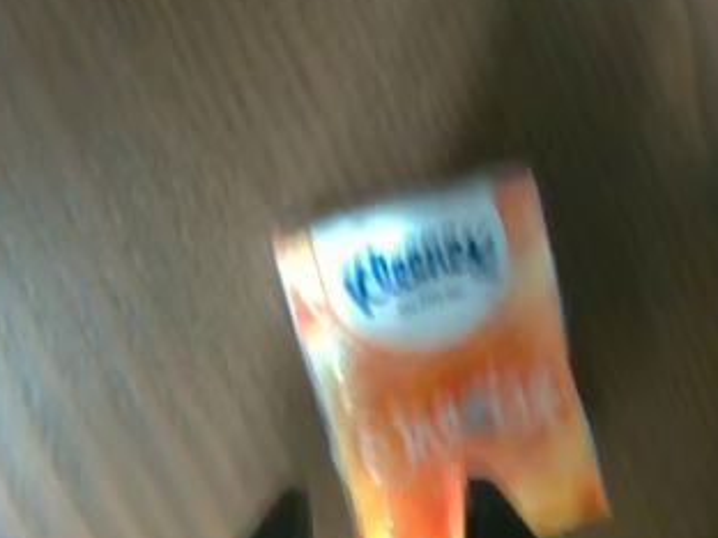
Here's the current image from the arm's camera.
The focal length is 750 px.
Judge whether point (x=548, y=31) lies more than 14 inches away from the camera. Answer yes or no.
No
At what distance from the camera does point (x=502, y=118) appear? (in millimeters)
Around 174 millimeters
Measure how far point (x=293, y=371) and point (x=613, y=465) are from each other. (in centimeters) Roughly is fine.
Around 9 centimeters
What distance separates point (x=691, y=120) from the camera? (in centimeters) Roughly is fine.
Around 19 centimeters
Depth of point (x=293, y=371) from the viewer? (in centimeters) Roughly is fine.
Around 17 centimeters
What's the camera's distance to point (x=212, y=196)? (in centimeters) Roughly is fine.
Around 16 centimeters
